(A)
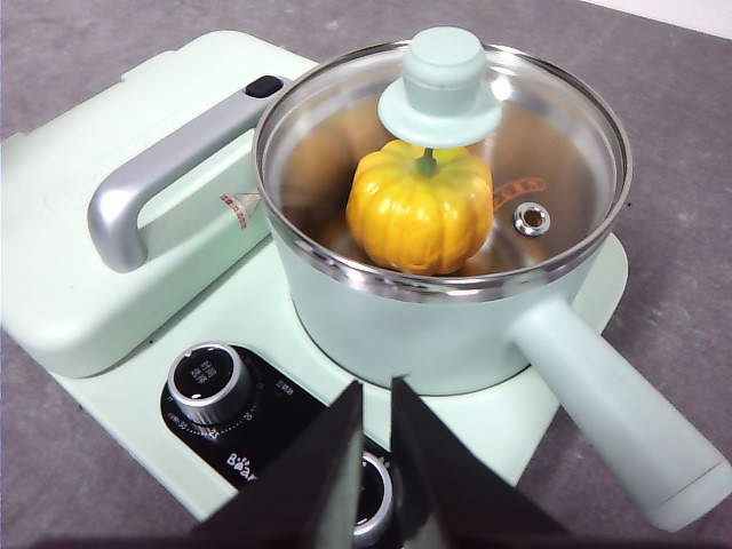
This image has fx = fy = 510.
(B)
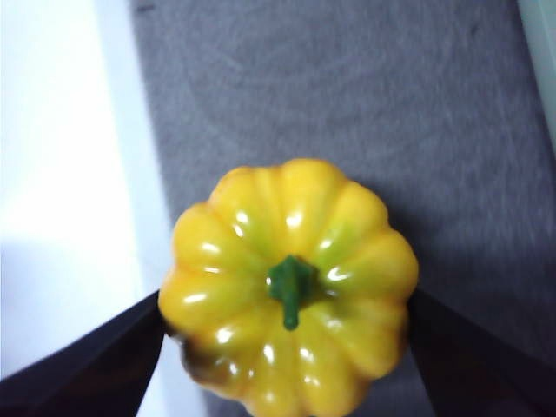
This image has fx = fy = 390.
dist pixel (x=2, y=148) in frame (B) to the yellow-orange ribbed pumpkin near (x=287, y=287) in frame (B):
6.6 inches
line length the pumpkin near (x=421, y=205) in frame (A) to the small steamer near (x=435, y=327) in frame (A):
3.1 inches
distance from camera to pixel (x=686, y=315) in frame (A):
13.1 inches
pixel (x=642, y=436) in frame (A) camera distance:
6.6 inches
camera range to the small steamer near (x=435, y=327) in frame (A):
7.8 inches
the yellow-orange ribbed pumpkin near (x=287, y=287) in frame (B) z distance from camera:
3.9 inches
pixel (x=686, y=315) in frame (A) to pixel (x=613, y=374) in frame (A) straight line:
7.6 inches
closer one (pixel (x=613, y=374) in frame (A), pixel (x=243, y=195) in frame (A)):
pixel (x=613, y=374) in frame (A)
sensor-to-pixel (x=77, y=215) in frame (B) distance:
7.1 inches
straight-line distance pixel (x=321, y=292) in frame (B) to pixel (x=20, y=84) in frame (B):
7.0 inches
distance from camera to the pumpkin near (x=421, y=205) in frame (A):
10.1 inches
